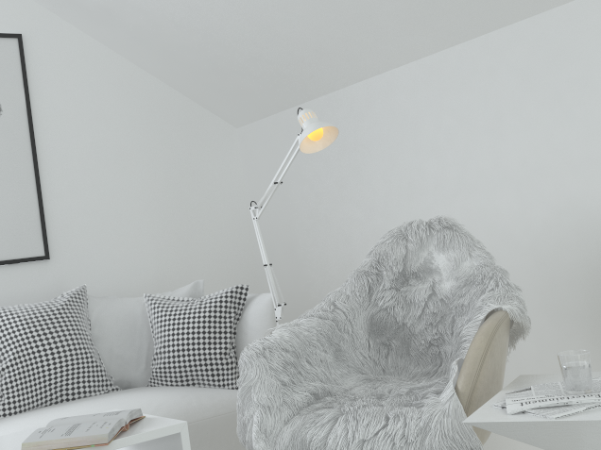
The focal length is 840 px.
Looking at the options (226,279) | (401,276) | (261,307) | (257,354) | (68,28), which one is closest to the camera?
(257,354)

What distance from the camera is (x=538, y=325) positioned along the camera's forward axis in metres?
3.12

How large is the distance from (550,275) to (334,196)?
3.91 ft

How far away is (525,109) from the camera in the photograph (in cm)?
307

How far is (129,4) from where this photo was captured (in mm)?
3694

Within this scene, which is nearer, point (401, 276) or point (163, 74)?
point (401, 276)

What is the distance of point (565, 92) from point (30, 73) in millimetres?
2384

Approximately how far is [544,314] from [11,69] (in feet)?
8.38

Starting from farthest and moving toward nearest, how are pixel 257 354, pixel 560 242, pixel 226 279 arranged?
1. pixel 226 279
2. pixel 560 242
3. pixel 257 354

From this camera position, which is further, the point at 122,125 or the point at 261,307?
the point at 122,125

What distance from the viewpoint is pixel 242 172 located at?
4531 millimetres

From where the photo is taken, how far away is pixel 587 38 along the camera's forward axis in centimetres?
285

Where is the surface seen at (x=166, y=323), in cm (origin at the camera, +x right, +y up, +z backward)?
(-53, -39, -333)

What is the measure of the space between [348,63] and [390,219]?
0.70 meters

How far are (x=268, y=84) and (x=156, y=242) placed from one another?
970mm

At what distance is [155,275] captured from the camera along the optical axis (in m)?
4.15

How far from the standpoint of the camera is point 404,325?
107 inches

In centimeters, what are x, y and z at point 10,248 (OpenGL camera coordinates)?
(-131, -11, -371)

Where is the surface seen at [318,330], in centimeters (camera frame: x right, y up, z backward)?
(6, -33, -260)

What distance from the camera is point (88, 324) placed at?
3.45m

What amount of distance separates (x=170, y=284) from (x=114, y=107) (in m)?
0.93

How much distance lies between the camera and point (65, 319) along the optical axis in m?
3.32
